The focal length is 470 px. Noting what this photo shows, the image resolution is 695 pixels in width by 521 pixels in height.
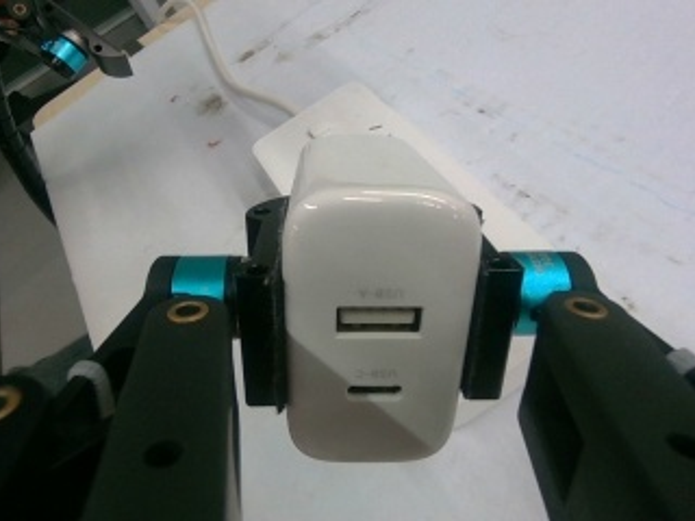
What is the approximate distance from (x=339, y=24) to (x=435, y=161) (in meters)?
0.228

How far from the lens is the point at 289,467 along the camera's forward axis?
0.729ft

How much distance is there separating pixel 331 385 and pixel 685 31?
335 millimetres

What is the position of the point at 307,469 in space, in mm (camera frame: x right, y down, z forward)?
(-19, 98, 220)

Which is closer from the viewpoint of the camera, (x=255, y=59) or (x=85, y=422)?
(x=85, y=422)

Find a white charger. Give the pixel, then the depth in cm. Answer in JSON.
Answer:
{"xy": [372, 315], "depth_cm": 8.5}

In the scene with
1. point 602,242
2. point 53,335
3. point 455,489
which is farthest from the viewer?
point 53,335

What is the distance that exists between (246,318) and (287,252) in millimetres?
15

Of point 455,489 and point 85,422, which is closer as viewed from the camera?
point 85,422

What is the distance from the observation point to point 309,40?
41.8cm

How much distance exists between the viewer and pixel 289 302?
0.083 m

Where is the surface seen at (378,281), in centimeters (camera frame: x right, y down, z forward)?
(0.5, 0.4, 8.2)

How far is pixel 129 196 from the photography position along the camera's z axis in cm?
37.6

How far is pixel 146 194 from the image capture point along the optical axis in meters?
0.369

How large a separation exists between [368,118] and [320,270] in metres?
0.232

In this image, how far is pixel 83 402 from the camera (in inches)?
2.61

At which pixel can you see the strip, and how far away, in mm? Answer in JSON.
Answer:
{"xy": [339, 122], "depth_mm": 300}

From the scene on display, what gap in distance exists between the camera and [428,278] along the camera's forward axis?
8.2 centimetres

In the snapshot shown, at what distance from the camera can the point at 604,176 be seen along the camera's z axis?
0.845ft
